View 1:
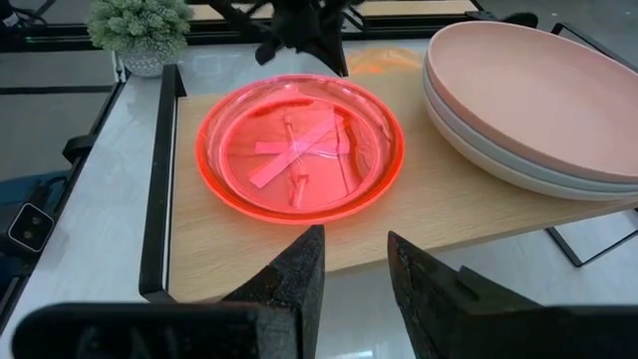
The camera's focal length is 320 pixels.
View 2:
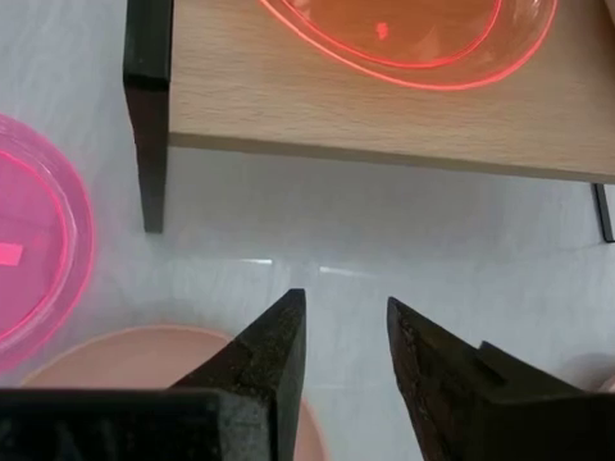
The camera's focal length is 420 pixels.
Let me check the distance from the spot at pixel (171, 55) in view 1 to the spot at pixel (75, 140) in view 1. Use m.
0.197
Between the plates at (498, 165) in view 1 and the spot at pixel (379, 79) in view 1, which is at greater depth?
spot at pixel (379, 79) in view 1
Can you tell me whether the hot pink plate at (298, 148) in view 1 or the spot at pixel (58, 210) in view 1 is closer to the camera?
hot pink plate at (298, 148) in view 1
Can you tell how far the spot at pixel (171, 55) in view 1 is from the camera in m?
0.530
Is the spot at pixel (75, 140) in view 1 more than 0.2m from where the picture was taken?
yes
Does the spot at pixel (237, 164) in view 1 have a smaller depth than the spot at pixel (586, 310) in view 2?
yes
